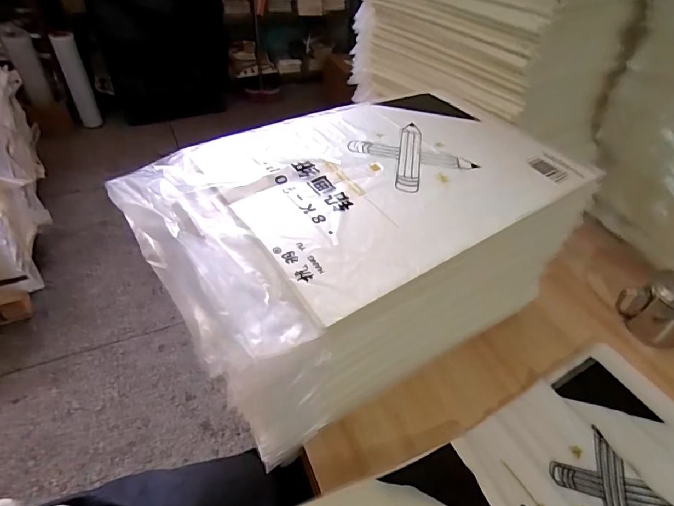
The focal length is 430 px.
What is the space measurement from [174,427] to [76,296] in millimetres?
675

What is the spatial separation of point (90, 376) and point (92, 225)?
2.412 feet

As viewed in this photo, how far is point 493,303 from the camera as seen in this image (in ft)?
1.809

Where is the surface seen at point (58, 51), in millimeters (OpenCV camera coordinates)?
(-1320, -957, 2091)

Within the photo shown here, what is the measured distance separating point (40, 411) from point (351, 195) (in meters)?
1.353

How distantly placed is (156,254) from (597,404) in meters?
0.571

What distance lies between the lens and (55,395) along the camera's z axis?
4.397 feet

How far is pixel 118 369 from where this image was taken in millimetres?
1420

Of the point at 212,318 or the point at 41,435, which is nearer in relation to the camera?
the point at 212,318

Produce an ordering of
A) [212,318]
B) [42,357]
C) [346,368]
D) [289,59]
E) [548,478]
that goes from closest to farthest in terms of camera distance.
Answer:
[212,318]
[346,368]
[548,478]
[42,357]
[289,59]

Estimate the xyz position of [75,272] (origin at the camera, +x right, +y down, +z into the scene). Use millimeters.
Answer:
(-1014, 77, 1715)

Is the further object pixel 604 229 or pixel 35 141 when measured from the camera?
pixel 35 141

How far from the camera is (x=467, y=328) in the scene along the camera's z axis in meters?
0.556

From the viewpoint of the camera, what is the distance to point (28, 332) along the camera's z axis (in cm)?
148.0

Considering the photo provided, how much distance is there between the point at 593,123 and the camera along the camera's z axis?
79.0 cm

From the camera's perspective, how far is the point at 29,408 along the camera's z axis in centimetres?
130.1

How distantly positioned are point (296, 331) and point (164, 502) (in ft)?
1.073

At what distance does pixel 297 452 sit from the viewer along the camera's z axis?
514mm

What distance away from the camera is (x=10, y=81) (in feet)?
5.905

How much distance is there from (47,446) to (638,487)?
139.8cm

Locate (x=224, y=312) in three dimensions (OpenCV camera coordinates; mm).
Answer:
(-77, 41, 301)

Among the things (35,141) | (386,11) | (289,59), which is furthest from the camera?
(289,59)
